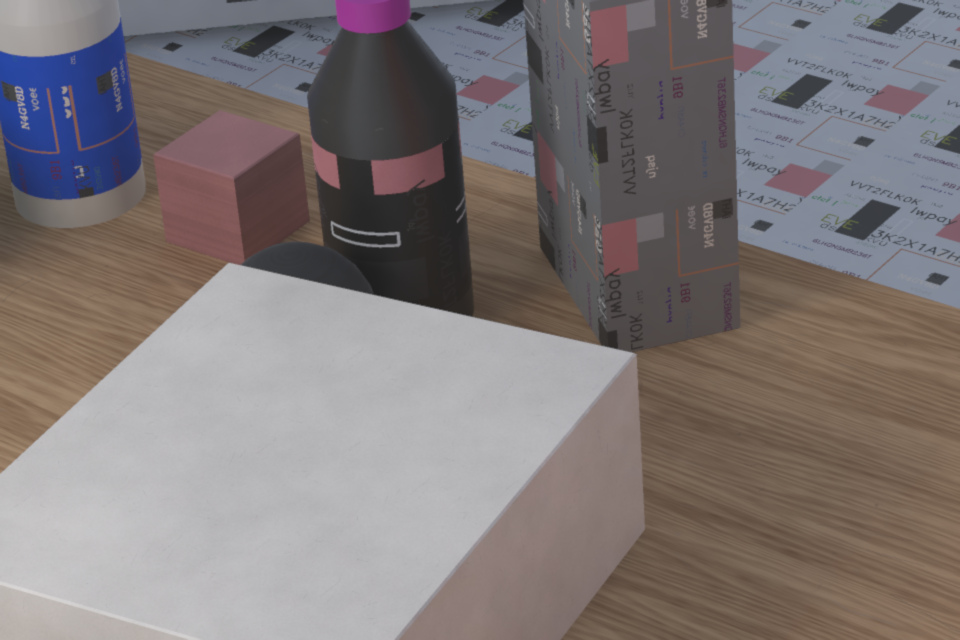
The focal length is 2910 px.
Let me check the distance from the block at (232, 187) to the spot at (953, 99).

~177.9 cm

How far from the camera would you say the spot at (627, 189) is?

~117.4 cm

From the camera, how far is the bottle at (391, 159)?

~118.0 cm

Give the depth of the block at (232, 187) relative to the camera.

~127.3 cm

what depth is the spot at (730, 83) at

~116.2 cm

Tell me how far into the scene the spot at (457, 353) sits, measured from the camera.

~107.5 cm

